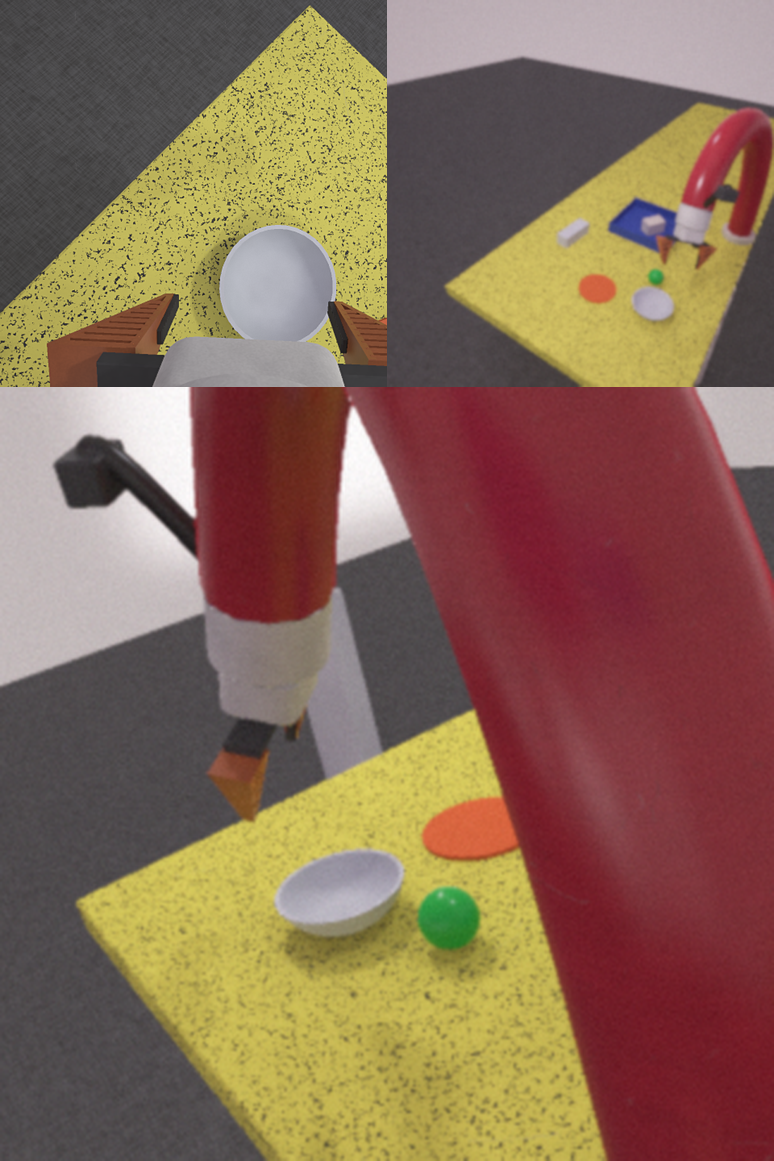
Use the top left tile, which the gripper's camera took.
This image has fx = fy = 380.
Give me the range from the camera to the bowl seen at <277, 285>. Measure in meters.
Approx. 0.301 m
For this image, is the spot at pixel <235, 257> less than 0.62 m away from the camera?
Yes
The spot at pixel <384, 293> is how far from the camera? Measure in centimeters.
Approx. 30.9 cm
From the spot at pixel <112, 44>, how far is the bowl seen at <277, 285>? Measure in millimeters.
Approx. 949 mm
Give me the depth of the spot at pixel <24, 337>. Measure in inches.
Approx. 11.4 in
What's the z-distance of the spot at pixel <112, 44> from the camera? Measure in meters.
Approx. 1.072 m
